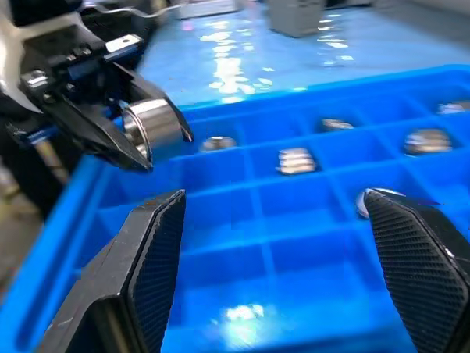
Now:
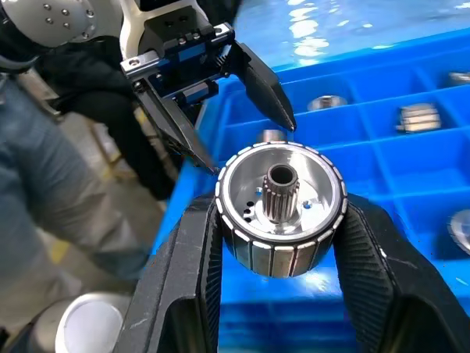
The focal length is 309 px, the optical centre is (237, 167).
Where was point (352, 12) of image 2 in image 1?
[257, 56]
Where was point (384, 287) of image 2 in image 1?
on the gripper
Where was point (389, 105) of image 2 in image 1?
[271, 149]
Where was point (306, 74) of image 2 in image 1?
[198, 116]
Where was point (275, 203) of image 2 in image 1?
moved
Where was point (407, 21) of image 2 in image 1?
[300, 68]
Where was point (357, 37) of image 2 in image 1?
[258, 80]
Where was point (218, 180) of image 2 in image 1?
moved
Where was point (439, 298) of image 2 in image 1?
on the gripper
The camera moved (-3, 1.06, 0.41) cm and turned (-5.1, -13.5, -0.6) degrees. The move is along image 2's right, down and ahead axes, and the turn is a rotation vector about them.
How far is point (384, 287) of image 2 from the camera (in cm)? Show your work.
In image 1: it moves with the camera, so can't triangulate
Estimated depth: about 6.2 cm
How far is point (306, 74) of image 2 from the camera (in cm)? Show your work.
In image 1: (198, 116)
Lens distortion: small
With the camera's turn undone = (198, 116) rotated by (5.1, 13.5, 0.6) degrees = (272, 87)
Parallax in x = 272 - 306 = -34 px
Pixels from centre = 272 - 237 = 35 px
Depth = (focal length * move right - pixels from centre * move ahead) / parallax = (309 * (-3) - 35 * 0.41) / (-34) = (-927 - 14.35) / (-34) = -941.35 / (-34) = 27.7 cm
